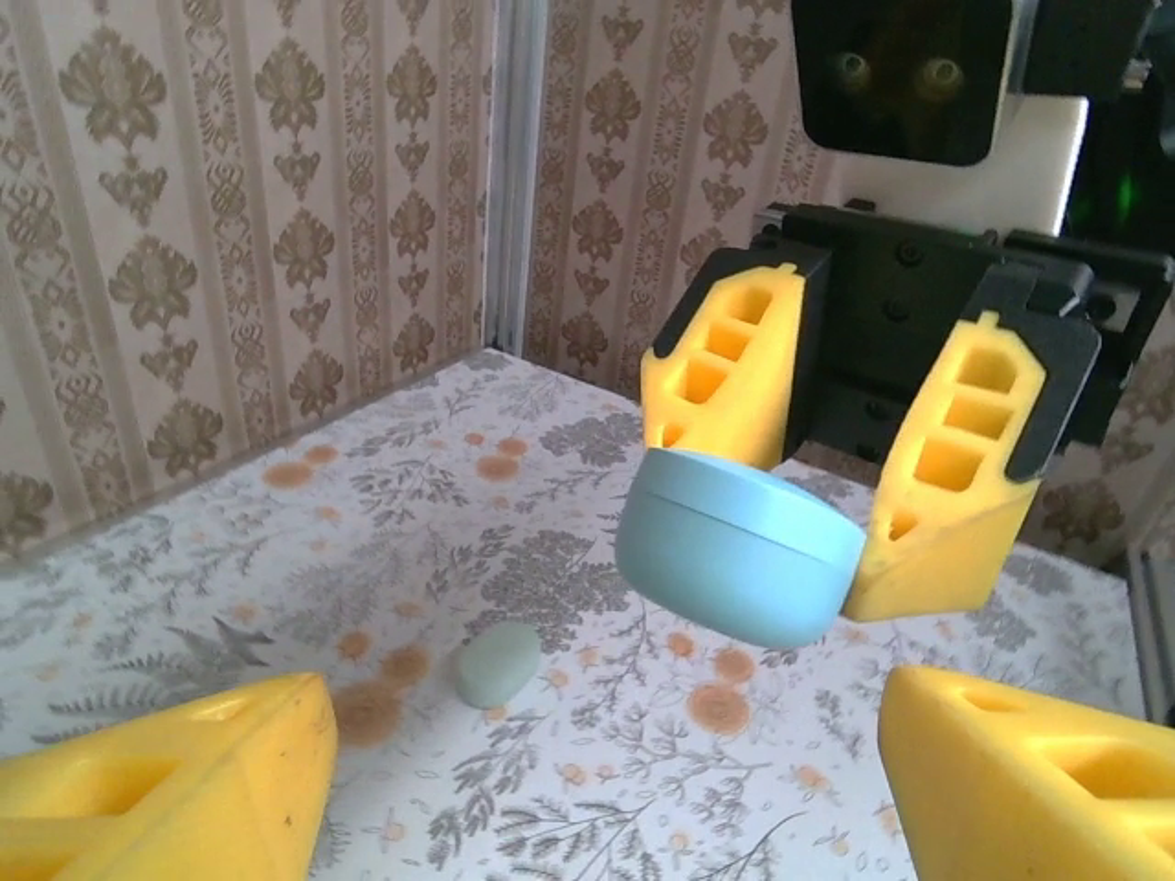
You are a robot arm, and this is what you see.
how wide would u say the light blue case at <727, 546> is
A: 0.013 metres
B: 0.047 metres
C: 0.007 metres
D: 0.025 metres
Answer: D
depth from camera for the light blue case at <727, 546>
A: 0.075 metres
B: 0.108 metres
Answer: B
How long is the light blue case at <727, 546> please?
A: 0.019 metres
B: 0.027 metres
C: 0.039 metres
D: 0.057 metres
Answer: C
